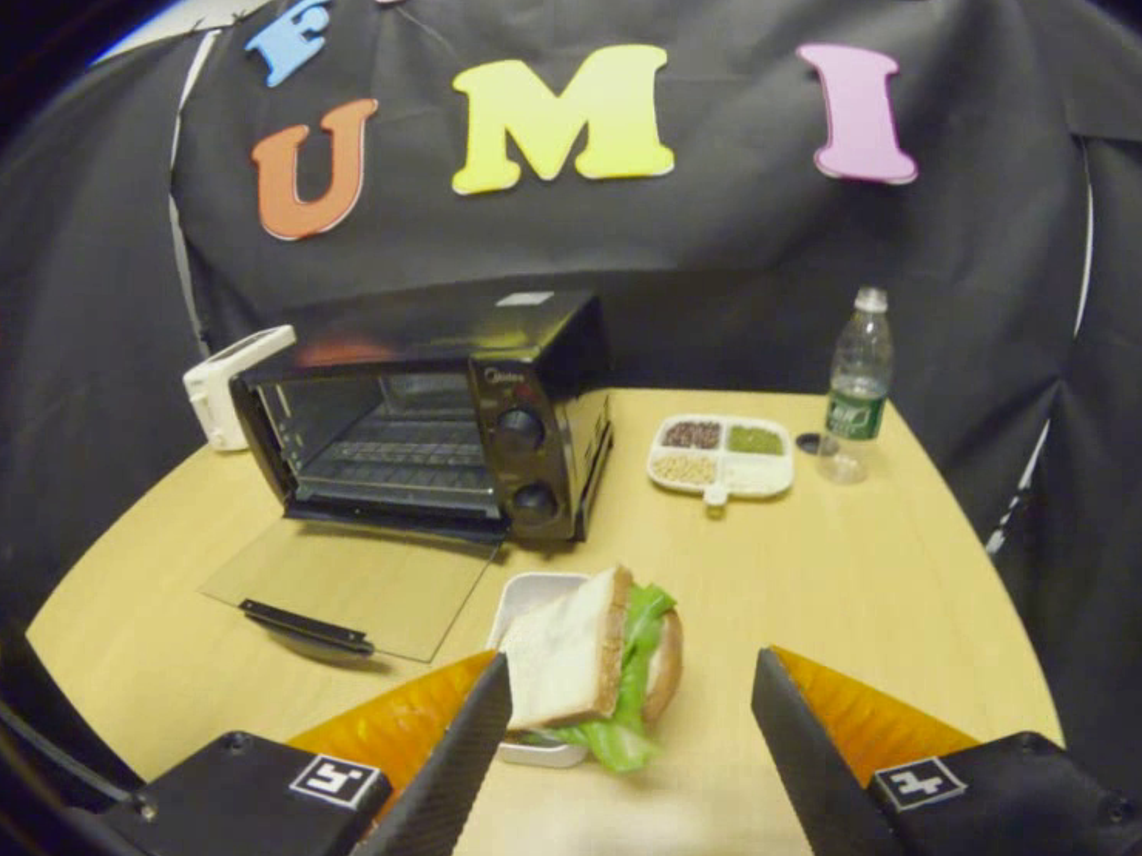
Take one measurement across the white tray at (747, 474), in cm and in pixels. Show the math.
Real span ≈ 15.6 cm
Edge pixels: (649, 456), (792, 465)
Span in pixels = √((792 − 649)² + (465 − 456)²) = 143 px
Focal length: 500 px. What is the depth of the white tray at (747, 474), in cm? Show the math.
Distance = focal length × real span / span in pixels = 500 × 15.6 / 143 = 54.5 cm
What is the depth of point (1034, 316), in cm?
54.2
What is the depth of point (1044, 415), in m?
0.634
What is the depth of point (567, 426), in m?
0.391
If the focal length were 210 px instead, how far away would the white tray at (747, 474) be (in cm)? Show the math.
Distance = focal length × real span / span in pixels = 210 × 15.6 / 143 = 22.9 cm
